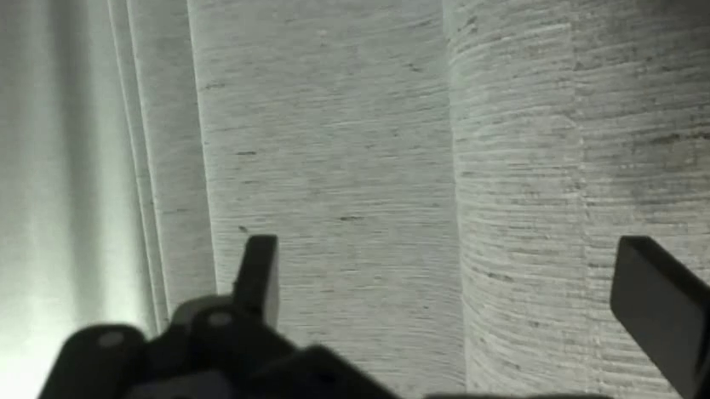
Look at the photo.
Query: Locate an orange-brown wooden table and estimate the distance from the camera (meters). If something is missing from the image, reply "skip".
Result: skip
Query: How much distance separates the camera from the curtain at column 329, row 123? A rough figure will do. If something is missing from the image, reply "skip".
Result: 0.36 m.
